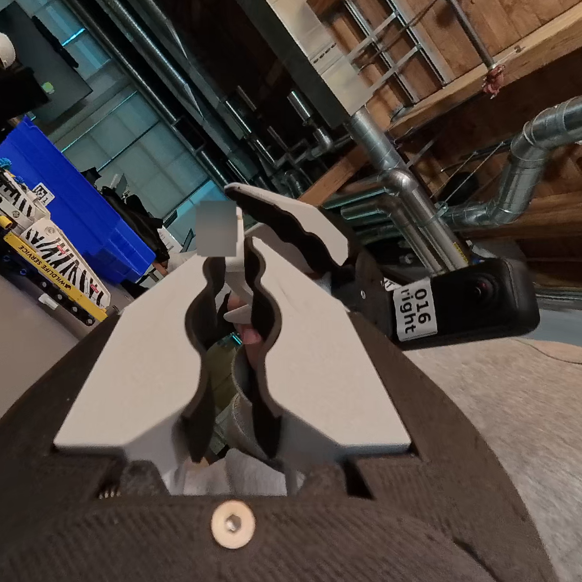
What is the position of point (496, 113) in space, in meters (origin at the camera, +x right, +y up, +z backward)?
(1.520, 1.375, -2.989)

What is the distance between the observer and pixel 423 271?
3.761 metres

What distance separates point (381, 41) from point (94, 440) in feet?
12.542

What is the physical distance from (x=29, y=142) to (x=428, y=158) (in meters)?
3.706

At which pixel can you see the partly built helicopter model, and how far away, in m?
[10,212], 0.246 m

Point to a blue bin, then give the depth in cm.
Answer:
(89, 203), 54.5 cm

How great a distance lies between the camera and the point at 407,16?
2853 mm

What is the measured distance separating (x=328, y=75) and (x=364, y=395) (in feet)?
10.213

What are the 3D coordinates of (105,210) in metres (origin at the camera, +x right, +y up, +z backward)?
(-0.308, 0.132, -0.544)

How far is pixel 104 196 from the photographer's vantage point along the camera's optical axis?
64.69 inches

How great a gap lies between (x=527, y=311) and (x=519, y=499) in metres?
0.175

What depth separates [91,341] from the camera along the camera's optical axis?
80 mm

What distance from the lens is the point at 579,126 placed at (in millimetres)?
1921

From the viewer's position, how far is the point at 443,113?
8.891ft

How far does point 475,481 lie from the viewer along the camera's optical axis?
0.216 feet

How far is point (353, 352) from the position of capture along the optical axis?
8.7 cm
